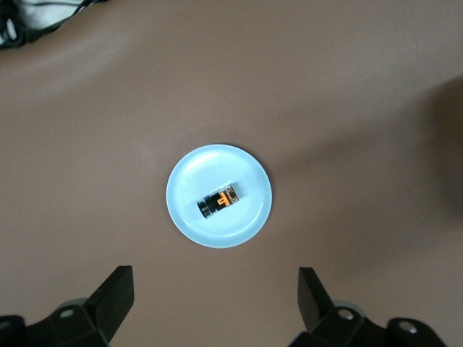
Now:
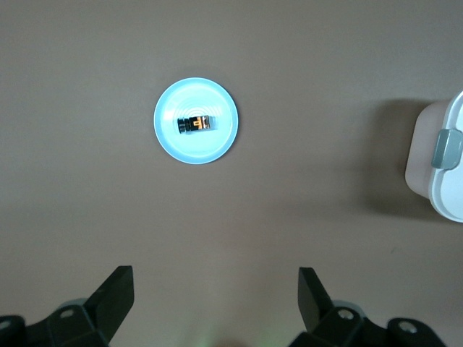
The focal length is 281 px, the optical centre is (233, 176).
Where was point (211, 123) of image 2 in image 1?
[238, 191]
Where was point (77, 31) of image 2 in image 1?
[47, 145]
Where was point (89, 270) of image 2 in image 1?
out of view
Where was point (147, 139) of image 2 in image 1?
[169, 234]
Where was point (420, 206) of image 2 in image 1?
out of view
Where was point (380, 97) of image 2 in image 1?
[427, 88]
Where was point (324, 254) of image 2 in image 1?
[424, 291]
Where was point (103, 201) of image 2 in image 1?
[145, 320]
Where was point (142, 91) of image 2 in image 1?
[145, 183]
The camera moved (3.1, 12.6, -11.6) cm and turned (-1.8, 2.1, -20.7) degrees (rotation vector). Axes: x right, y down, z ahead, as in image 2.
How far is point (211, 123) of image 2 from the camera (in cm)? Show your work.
Match in image 1: (238, 191)
Lens distortion: small
With the camera's turn undone = (238, 191) rotated by (1.8, -2.1, 20.7) degrees = (224, 181)
Parallax in y = 181 - 123 = 58 px
Pixels from centre = 181 - 176 = 5 px
Depth = (focal length × move down - pixels from centre × move ahead) / parallax = (281 × 12.6 - 5 × (-11.6)) / 58 = (3540.6 - (-58)) / 58 = 3598.6 / 58 = 62.0 cm
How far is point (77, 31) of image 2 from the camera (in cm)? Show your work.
Match in image 1: (47, 145)
Lens distortion: small
With the camera's turn undone = (47, 145) rotated by (1.8, -2.1, 20.7) degrees = (56, 68)
Parallax in y = 68 - 31 = 37 px
Pixels from centre = 68 - 176 = -108 px
Depth = (focal length × move down - pixels from centre × move ahead) / parallax = (281 × 12.6 - (-108) × (-11.6)) / 37 = (3540.6 - 1252.8) / 37 = 2287.8 / 37 = 61.8 cm
